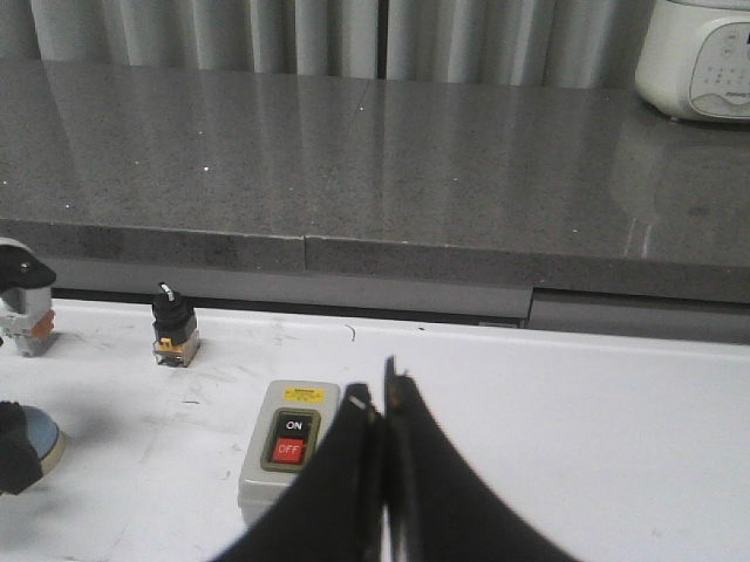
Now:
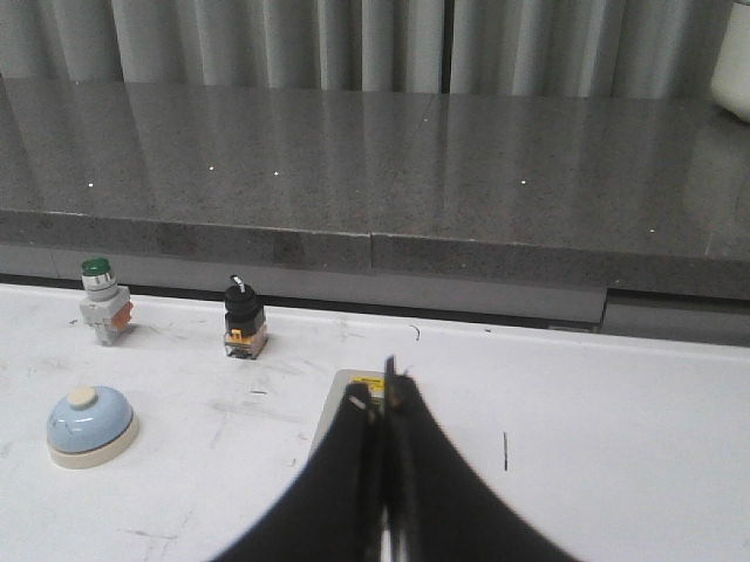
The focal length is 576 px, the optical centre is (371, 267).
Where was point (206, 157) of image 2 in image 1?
[132, 149]
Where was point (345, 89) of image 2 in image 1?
[279, 72]
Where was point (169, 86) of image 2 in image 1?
[91, 65]
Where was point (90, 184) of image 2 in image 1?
[5, 181]
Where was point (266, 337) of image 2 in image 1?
[198, 343]
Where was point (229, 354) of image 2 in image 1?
[159, 362]
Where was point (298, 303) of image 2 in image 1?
[232, 305]
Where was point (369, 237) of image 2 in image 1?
[303, 239]
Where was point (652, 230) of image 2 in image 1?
[575, 229]
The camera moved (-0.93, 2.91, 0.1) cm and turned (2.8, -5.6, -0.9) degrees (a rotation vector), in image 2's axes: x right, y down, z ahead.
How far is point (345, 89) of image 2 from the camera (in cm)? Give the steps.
Same point in image 1: (279, 72)
Lens distortion: small
Without the rotation = (279, 72) rotated by (-2.8, 5.6, 0.9) degrees = (340, 104)
Parallax in y = 104 - 89 = 15 px
Pixels from centre = 104 - 267 = -163 px
Depth = (focal length * move down - pixels from centre * move ahead) / parallax = (576 * 2.91 - (-163) * 0.1) / 15 = (1676.16 - (-16.3)) / 15 = 1692.46 / 15 = 112.8 cm
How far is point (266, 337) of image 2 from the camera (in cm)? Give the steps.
Same point in image 1: (198, 343)
Lens distortion: small
Without the rotation = (198, 343) rotated by (-2.8, 5.6, 0.9) degrees = (255, 367)
Parallax in y = 367 - 337 = 30 px
Pixels from centre = 367 - 267 = 100 px
Depth = (focal length * move down - pixels from centre * move ahead) / parallax = (576 * 2.91 - 100 * 0.1) / 30 = (1676.16 - 10) / 30 = 1666.16 / 30 = 55.5 cm
